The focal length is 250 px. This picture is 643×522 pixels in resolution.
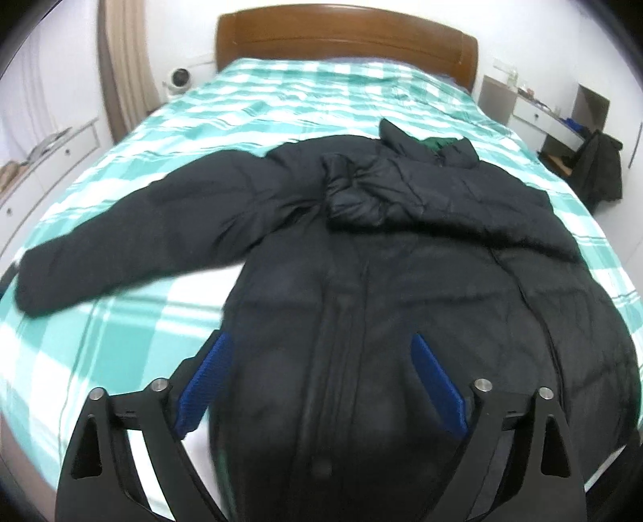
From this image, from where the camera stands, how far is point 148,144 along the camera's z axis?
0.445m

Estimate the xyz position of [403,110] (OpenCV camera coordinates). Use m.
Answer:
(0.322, -0.605, 0.781)

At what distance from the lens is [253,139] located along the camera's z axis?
44.6cm

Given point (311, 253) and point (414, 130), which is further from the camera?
point (414, 130)

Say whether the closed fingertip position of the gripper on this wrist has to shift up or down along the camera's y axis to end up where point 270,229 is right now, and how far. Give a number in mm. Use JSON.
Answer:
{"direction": "up", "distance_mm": 71}

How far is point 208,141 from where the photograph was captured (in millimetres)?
444

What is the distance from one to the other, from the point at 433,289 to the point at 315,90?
3.419 ft

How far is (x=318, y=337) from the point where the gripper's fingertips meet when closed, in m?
0.025

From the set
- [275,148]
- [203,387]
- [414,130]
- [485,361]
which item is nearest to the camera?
[203,387]

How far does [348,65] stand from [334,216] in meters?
1.333

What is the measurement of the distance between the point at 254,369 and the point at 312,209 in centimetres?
17.8

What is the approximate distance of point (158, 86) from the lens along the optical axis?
1310 mm

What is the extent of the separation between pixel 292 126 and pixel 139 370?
22.21 inches

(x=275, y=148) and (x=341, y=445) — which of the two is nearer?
(x=341, y=445)

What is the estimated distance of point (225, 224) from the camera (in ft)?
0.746

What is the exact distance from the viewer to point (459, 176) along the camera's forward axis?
11.29 inches

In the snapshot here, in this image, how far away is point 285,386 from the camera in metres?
0.131

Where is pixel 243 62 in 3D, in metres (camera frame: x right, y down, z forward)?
(-0.456, -1.221, 1.045)

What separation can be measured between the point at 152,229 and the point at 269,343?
0.190 metres

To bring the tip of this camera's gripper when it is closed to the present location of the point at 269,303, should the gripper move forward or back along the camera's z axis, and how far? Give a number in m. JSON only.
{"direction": "forward", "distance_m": 0.043}

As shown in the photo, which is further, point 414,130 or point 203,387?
point 414,130

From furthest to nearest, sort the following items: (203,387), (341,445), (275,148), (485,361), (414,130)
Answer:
(414,130)
(275,148)
(485,361)
(341,445)
(203,387)

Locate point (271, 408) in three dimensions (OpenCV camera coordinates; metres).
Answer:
(-0.027, 0.080, 0.122)

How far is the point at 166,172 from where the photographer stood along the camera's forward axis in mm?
354

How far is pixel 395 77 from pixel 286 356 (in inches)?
56.94

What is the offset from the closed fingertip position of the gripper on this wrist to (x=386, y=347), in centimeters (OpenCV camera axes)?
(4.3, 1.6, 1.8)

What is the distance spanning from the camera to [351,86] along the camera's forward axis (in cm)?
102.5
